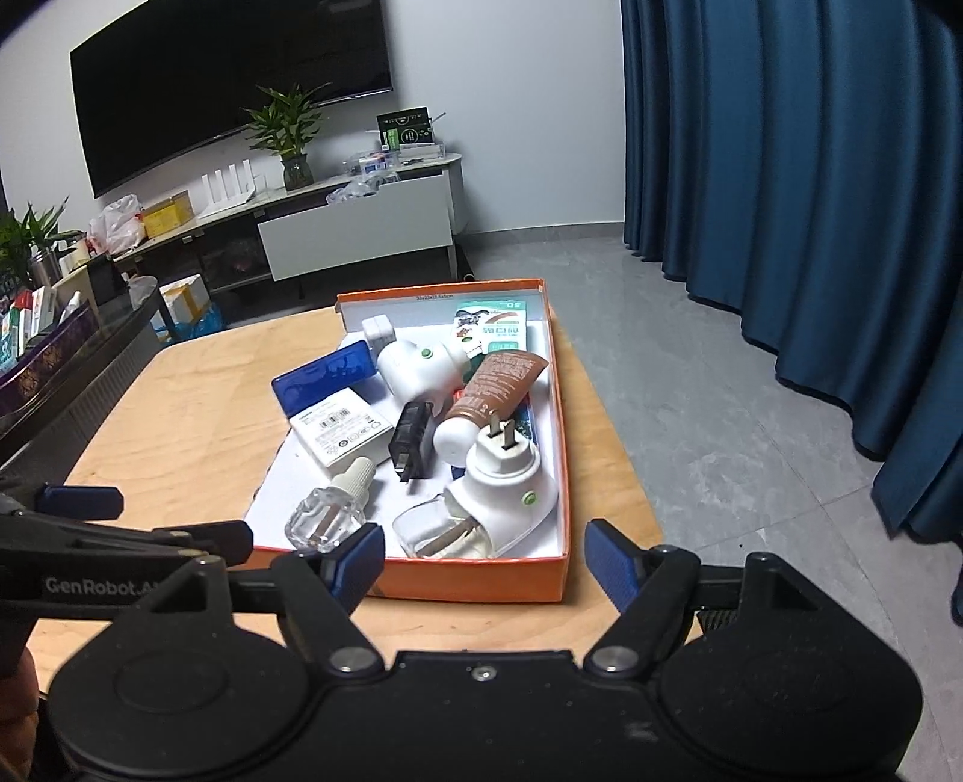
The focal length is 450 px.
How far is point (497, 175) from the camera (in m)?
1.584
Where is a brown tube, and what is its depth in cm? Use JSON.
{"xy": [488, 391], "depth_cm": 29.5}
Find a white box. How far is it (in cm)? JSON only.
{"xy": [340, 434], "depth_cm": 30.4}
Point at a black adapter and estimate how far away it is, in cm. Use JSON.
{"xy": [413, 440], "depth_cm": 28.8}
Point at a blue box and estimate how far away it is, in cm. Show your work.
Position in the image: (325, 373)
Edges: (315, 359), (332, 394)
Span in pixels = √((332 − 315)² + (394 − 359)²) = 39 px
Real span ≈ 3.2 cm
Distance from the camera = focal length × real span / span in pixels = 450 × 3.2 / 39 = 36.9 cm
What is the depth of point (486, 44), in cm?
120.8
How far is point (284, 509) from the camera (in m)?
0.292
